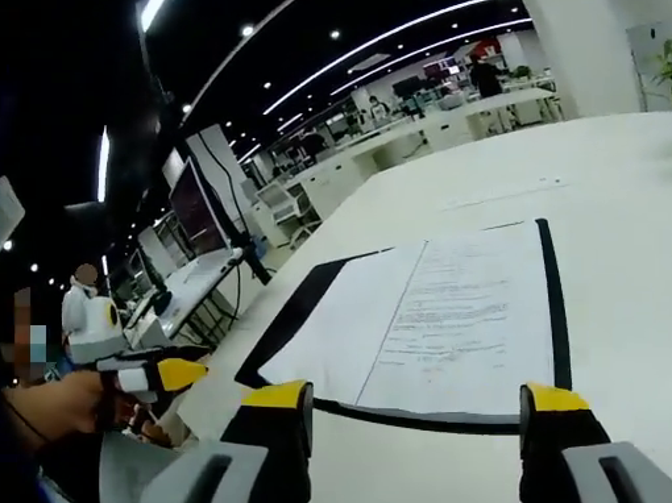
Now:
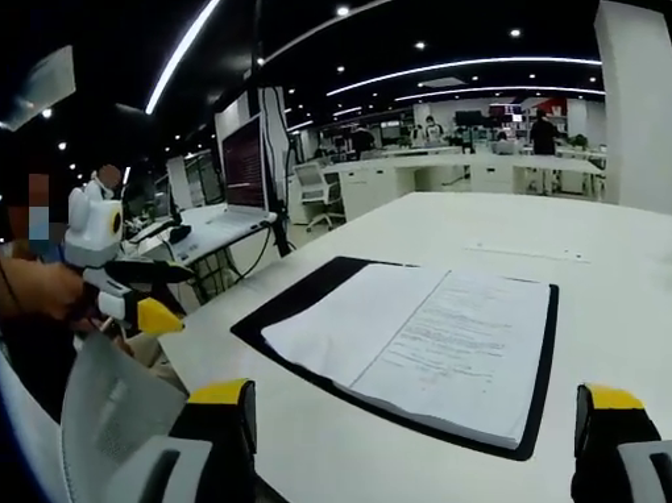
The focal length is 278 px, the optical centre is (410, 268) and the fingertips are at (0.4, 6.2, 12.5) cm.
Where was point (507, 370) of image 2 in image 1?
[517, 332]
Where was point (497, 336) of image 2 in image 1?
[495, 296]
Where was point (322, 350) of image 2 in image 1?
[320, 372]
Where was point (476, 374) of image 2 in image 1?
[483, 348]
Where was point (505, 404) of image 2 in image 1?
[524, 374]
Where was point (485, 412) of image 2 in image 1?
[504, 389]
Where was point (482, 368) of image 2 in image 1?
[489, 338]
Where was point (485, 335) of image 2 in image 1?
[482, 298]
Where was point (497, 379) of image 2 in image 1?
[509, 347]
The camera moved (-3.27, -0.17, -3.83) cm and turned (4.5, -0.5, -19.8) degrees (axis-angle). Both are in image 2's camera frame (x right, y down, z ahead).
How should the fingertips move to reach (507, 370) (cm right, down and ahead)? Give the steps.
Same point in image 1: (517, 332)
Lens distortion: too large to triangulate
Estimated depth ~ 27.5 cm
Right of the camera ~ 10.6 cm
Down from the camera ~ 11.1 cm
From the fingertips = (right, down, depth) - fingertips = (10.6, 11.1, 27.5) - (0.4, 6.2, 12.5) = (10.2, 4.9, 15.0) cm
Between the fingers? no
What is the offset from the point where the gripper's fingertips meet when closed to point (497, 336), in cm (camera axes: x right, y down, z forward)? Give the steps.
Same point in image 1: (495, 296)
Lens distortion: too large to triangulate
Estimated depth ~ 33.1 cm
Right of the camera ~ 10.9 cm
Down from the camera ~ 8.6 cm
From the fingertips = (right, down, depth) - fingertips = (10.9, 8.6, 33.1) - (0.4, 6.2, 12.5) = (10.5, 2.4, 20.6) cm
Between the fingers? no
